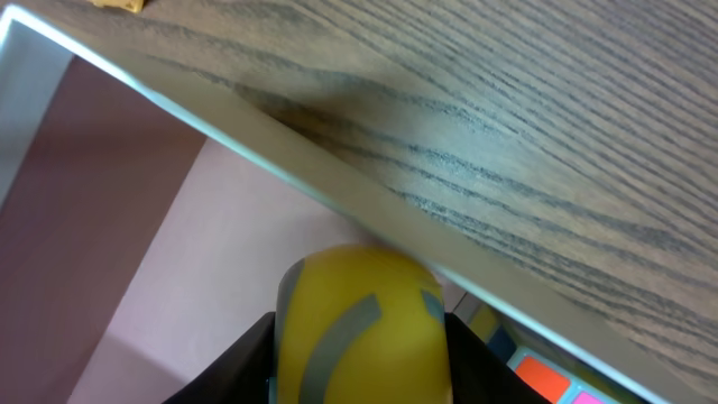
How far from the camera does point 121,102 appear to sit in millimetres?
98

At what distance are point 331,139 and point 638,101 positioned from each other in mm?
125

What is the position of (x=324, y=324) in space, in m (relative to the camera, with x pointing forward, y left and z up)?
(0.078, 0.007, -0.027)

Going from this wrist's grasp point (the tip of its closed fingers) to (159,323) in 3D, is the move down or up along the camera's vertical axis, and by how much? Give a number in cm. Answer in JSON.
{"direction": "down", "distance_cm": 2.4}

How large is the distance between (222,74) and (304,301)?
4.66 inches

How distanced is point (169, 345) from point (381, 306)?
0.141 metres

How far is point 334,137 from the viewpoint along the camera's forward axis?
15.5 cm

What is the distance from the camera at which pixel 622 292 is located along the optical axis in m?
0.154

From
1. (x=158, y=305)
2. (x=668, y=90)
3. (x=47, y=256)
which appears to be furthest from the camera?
(x=158, y=305)

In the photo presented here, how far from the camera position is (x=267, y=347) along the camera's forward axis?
0.256 ft

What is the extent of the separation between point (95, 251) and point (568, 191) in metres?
0.184

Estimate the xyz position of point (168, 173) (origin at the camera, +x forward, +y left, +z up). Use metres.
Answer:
(0.146, 0.075, 0.011)

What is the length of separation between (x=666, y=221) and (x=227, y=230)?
0.615 feet

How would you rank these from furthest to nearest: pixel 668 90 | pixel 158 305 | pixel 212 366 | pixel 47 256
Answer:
1. pixel 158 305
2. pixel 668 90
3. pixel 47 256
4. pixel 212 366

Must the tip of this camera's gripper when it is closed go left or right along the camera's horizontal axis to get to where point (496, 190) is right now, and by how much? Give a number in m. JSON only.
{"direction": "right", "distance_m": 0.059}

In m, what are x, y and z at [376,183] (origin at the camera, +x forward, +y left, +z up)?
(0.153, -0.009, 0.007)

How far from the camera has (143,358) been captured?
0.573 feet

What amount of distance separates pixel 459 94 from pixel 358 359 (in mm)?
115

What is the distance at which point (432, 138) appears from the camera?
0.499ft

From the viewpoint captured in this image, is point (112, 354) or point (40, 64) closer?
point (40, 64)

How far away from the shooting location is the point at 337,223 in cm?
16.0

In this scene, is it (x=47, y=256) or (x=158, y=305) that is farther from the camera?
(x=158, y=305)

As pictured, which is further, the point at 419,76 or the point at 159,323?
the point at 159,323

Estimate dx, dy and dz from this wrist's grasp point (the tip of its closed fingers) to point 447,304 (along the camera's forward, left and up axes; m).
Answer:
(0.065, -0.040, -0.011)

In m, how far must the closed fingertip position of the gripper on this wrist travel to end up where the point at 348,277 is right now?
0.020

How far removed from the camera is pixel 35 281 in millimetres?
106

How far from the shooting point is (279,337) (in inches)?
3.22
